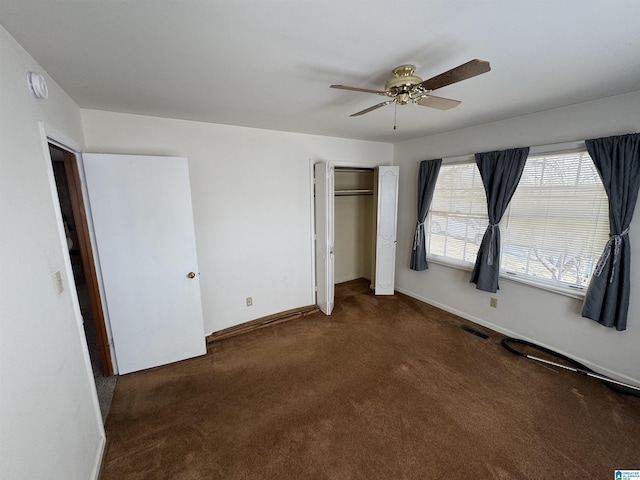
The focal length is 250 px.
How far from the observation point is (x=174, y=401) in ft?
6.61

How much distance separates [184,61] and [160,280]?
184 centimetres

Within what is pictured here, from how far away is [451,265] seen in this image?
132 inches

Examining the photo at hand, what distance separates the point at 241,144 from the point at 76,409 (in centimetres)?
248

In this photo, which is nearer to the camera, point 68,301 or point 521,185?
point 68,301

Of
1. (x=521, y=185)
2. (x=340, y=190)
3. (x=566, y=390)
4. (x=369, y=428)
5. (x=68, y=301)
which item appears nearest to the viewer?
(x=68, y=301)

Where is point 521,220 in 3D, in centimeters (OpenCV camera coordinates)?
(214, -21, 266)

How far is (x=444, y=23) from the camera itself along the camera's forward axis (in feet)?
3.74

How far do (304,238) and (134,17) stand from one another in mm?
2556

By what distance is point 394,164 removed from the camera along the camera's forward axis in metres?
4.05

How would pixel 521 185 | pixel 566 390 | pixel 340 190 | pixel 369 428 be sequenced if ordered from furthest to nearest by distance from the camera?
1. pixel 340 190
2. pixel 521 185
3. pixel 566 390
4. pixel 369 428

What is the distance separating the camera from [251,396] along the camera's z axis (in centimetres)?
205

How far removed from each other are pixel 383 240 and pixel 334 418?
2552mm

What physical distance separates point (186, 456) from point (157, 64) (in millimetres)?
2396

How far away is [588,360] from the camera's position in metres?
2.35

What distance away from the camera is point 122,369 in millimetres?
2336

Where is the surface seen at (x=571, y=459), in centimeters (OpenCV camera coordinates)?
(154, 135, 154)

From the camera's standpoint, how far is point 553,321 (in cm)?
253

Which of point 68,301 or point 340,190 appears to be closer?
point 68,301

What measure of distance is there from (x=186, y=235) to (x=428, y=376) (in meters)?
2.59

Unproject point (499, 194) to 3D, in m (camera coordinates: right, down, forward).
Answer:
(1.95, -0.49, 2.73)

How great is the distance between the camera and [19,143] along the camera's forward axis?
1120 mm
